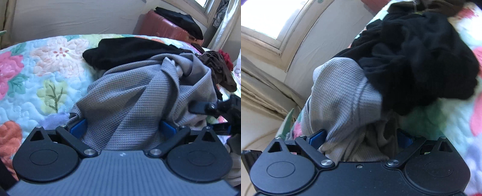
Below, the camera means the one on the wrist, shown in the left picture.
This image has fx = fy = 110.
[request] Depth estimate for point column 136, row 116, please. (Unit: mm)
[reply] Roughly 110 mm.
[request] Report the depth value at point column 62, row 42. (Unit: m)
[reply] Approximately 0.243 m.
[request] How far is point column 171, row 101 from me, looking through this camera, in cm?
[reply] It's roughly 12.0 cm from the lens.
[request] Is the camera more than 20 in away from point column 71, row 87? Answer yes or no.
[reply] no
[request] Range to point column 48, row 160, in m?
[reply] I'd estimate 0.046 m.
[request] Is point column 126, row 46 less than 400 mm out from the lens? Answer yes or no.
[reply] yes
